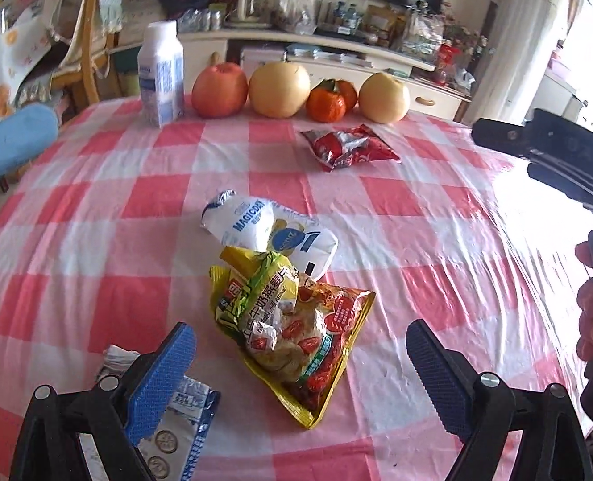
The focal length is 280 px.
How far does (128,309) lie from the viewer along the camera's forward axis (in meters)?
0.15

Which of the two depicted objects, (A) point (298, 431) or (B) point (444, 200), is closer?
(A) point (298, 431)

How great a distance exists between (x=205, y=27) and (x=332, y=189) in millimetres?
1243

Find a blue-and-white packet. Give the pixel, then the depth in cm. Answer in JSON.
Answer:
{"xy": [185, 427], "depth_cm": 9.2}

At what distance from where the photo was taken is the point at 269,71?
287 millimetres

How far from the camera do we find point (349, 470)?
4.16 inches

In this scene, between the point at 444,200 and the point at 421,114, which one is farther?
the point at 421,114

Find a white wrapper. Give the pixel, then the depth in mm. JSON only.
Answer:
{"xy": [270, 226], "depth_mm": 190}

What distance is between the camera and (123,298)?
0.499 feet

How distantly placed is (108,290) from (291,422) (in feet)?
0.47

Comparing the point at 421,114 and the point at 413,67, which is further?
the point at 413,67

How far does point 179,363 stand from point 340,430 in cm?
9.4

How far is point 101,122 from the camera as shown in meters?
0.30

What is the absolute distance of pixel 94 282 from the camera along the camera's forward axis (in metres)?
0.15

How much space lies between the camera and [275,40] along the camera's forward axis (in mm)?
1114

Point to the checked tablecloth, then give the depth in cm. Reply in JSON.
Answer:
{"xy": [413, 231], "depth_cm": 23.2}

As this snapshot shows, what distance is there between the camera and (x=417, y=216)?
0.25 meters

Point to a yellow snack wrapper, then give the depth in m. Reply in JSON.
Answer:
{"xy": [297, 333], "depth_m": 0.125}

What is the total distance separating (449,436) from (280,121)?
36.8cm

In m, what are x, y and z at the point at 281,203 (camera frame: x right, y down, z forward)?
(-0.012, -0.031, 0.229)

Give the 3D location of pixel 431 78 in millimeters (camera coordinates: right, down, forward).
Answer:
(784, -966, 1271)
